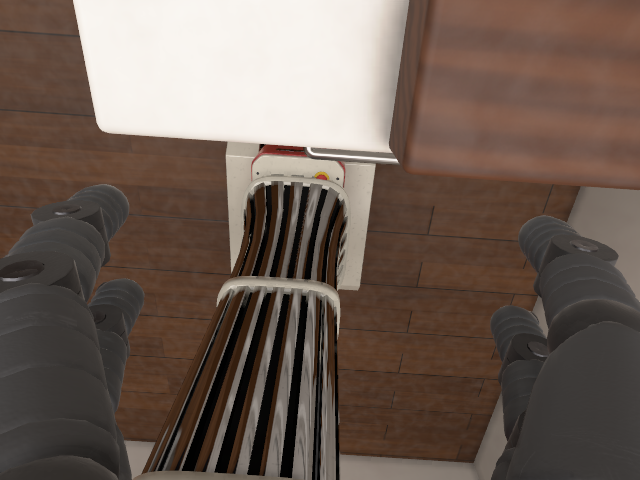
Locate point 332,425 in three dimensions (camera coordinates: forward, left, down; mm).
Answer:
(509, -17, 253)

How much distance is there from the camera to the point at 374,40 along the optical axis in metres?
0.36

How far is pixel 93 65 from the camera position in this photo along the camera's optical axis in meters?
0.38

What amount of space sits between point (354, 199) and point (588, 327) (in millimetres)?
1190

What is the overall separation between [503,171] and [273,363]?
1.479 feet

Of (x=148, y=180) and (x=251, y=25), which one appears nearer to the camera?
(x=251, y=25)

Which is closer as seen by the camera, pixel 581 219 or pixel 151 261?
pixel 581 219

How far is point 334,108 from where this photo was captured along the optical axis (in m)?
0.39

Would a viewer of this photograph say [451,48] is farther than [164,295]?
No

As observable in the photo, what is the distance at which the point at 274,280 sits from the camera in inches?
30.41

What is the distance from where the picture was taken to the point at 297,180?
1088 millimetres

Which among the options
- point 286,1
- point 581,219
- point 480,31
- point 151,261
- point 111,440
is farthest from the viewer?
point 151,261

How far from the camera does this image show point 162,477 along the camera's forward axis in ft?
1.34

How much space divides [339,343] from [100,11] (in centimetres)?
152.8

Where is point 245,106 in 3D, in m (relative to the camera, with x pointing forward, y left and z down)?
(0.392, 0.078, -0.140)

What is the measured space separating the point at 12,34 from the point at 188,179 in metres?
0.67

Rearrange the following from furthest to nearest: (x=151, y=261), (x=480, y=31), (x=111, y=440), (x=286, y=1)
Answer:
(x=151, y=261)
(x=286, y=1)
(x=480, y=31)
(x=111, y=440)

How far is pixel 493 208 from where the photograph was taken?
1387mm

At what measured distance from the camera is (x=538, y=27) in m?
0.27

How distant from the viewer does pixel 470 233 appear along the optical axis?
4.704ft

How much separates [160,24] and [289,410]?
492 millimetres

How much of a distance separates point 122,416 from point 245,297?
1.70 m

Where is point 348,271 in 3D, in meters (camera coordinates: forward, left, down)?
(1.370, -0.104, 0.115)
